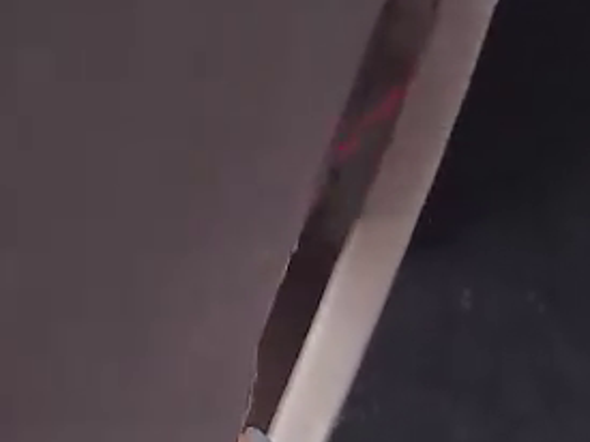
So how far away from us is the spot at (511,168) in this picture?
It's 20.6cm away.
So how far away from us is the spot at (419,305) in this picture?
It's 21.5cm away.
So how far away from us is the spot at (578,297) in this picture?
It's 20.9cm away.
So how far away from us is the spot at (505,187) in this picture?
It's 20.7cm away.
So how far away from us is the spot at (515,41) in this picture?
It's 20.0cm away.
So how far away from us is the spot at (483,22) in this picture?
It's 11.8cm away.
